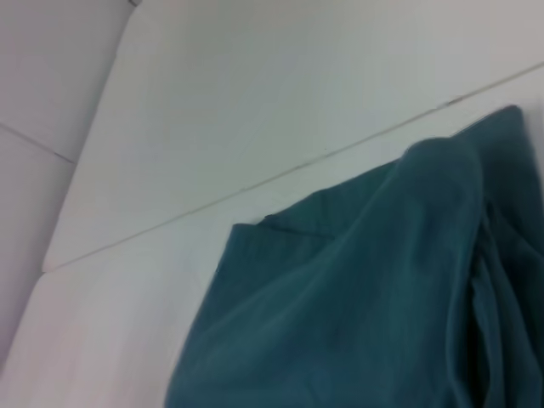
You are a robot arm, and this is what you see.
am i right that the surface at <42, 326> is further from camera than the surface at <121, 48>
No.
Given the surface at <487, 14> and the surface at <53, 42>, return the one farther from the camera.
The surface at <53, 42>.
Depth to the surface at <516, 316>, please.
Approximately 10 inches.
